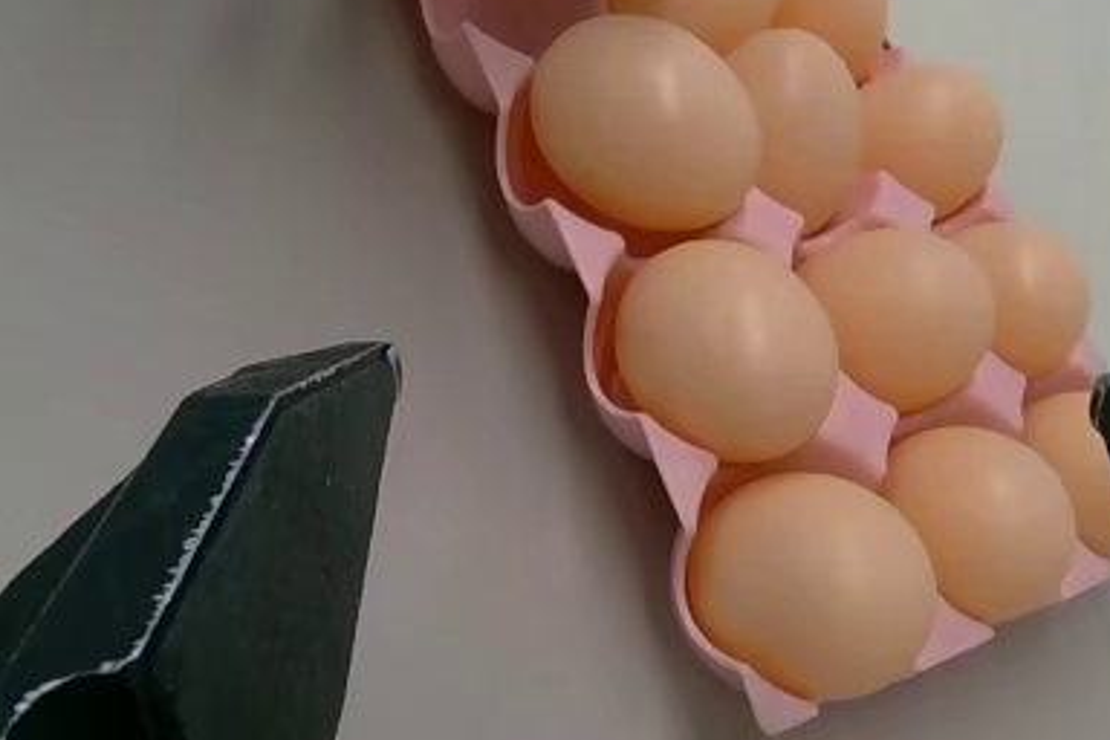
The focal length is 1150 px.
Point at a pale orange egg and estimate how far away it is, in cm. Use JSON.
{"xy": [643, 119], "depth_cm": 21.5}
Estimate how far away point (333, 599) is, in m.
0.085
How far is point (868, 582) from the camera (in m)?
0.189
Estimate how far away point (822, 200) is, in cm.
24.8
